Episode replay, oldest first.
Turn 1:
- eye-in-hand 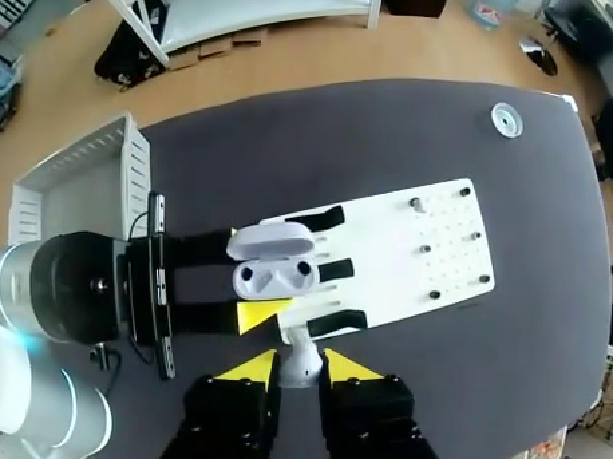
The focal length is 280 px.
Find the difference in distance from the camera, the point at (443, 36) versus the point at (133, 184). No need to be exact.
The front-to-back separation from the point at (133, 184) back to the point at (443, 36) is 880 millimeters.
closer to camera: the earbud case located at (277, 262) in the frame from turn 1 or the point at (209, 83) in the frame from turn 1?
Of the two, the earbud case located at (277, 262) in the frame from turn 1 and the point at (209, 83) in the frame from turn 1, the one nearest the camera is the earbud case located at (277, 262) in the frame from turn 1.
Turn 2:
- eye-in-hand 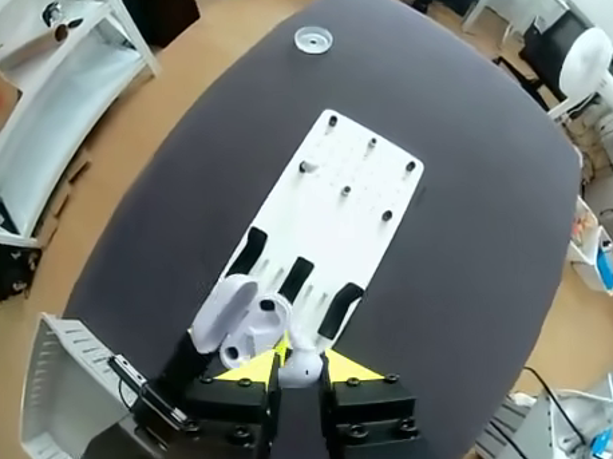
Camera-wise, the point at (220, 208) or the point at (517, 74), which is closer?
Measured from the camera, the closer of the point at (220, 208) and the point at (517, 74) is the point at (220, 208).
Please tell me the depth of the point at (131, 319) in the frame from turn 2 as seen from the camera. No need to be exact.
The point at (131, 319) in the frame from turn 2 sits 315 millimeters from the camera.
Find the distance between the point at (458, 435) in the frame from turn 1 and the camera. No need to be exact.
Looking through the camera, the point at (458, 435) in the frame from turn 1 is about 303 millimeters away.
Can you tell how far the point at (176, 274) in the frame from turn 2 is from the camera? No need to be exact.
The point at (176, 274) in the frame from turn 2 has a depth from the camera of 329 millimeters.
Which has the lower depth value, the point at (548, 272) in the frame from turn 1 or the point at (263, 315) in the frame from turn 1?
Comparing how far the point at (548, 272) in the frame from turn 1 and the point at (263, 315) in the frame from turn 1 are from the camera, the nearer is the point at (263, 315) in the frame from turn 1.
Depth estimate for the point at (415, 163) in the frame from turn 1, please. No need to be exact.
The depth of the point at (415, 163) in the frame from turn 1 is 359 millimeters.
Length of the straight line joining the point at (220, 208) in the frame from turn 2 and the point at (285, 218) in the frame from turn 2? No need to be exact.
The point at (220, 208) in the frame from turn 2 and the point at (285, 218) in the frame from turn 2 sit about 85 millimeters from each other.
